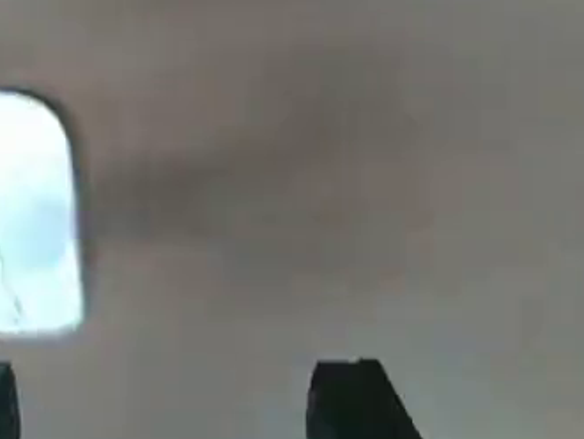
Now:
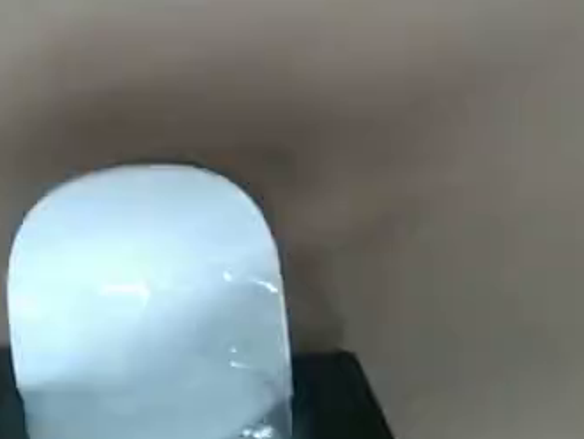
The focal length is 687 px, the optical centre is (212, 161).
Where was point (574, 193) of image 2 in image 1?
[274, 143]
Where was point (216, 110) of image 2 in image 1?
[70, 70]
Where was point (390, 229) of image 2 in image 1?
[167, 149]
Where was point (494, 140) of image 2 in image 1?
[230, 108]
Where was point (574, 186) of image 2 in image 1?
[274, 139]
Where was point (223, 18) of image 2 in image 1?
[77, 19]
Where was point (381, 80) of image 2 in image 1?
[167, 66]
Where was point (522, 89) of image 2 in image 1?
[248, 82]
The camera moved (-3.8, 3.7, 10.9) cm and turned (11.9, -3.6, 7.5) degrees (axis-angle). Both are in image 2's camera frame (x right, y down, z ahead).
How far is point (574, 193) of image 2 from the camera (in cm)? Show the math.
Match in image 1: (274, 143)
Lens distortion: small
Without the rotation = (274, 143) rotated by (-11.9, 3.6, -7.5) degrees = (326, 276)
Disparity in x = 326 - 574 = -248 px
Pixels from centre = 326 - 212 = 114 px
Depth = (focal length * move right - pixels from centre * move ahead) / disparity = (687 * (-3.8) - 114 * 10.9) / (-248) = (-2610.6 - 1242.6) / (-248) = -3853.2 / (-248) = 15.5 cm
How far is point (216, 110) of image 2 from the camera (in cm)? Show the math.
Match in image 1: (70, 70)
Lens distortion: small
Without the rotation = (70, 70) rotated by (-11.9, 3.6, -7.5) degrees = (114, 229)
Disparity in y = 229 - 110 = 119 px
Pixels from centre = 229 - 161 = 68 px
Depth = (focal length * move down - pixels from centre * move ahead) / disparity = (687 * 3.7 - 68 * 10.9) / 119 = (2541.9 - 741.2) / 119 = 1800.7 / 119 = 15.1 cm
